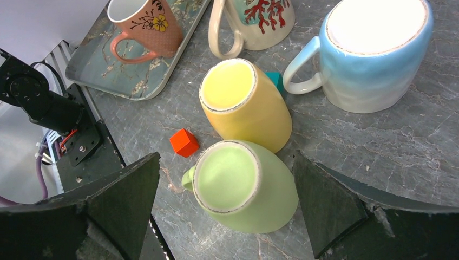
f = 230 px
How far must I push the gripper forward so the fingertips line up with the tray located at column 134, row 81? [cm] 25.4 cm
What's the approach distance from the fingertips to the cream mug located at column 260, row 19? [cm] 21.2 cm
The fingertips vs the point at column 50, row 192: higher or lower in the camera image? Higher
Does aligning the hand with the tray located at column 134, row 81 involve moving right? No
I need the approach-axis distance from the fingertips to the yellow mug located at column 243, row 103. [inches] 2.3 in
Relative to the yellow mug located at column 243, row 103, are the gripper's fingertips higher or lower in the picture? Lower
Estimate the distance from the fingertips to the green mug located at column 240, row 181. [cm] 3.0 cm
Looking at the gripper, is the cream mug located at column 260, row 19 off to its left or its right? Right
